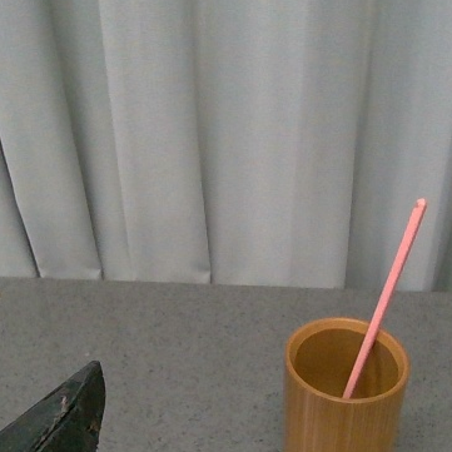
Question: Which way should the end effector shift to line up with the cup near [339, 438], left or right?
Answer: right

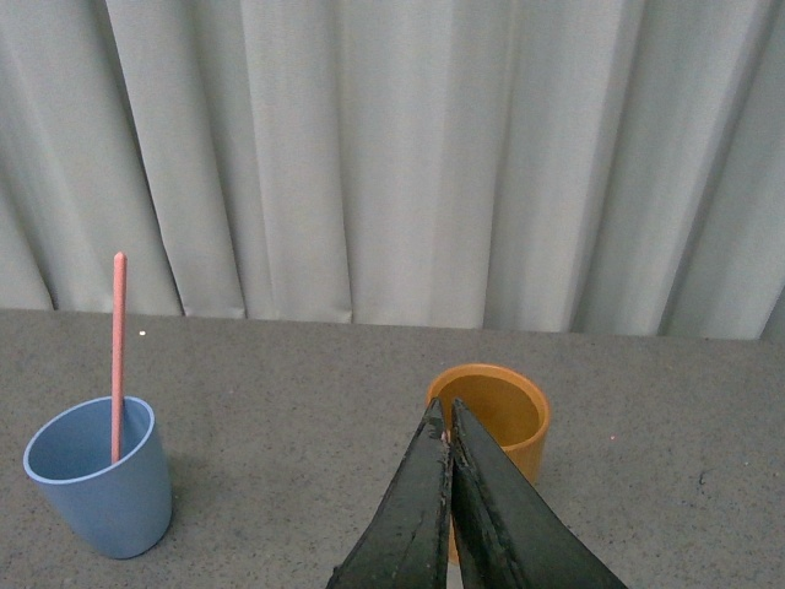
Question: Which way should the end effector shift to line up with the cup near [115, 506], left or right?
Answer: left

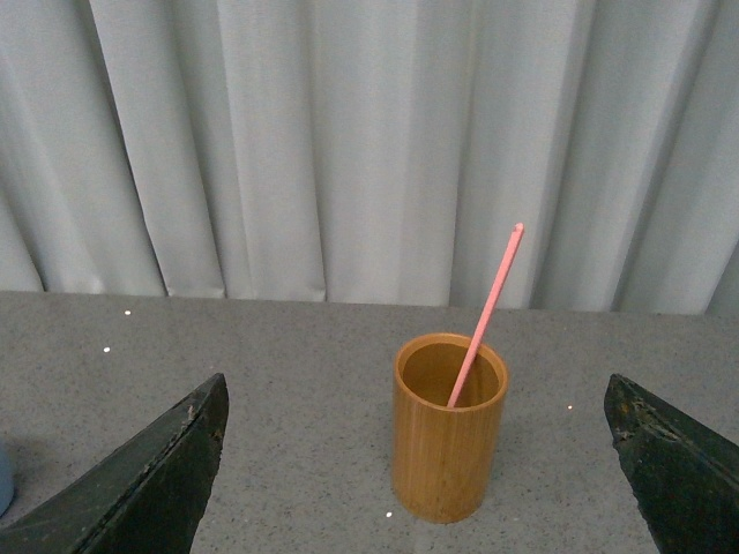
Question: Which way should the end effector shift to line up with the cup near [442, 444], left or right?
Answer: right

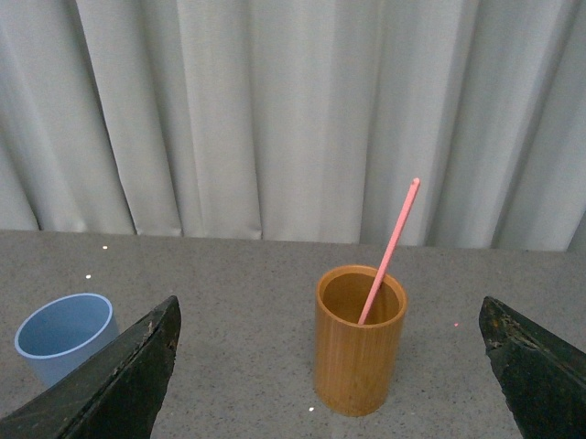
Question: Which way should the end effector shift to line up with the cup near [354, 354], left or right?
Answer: right

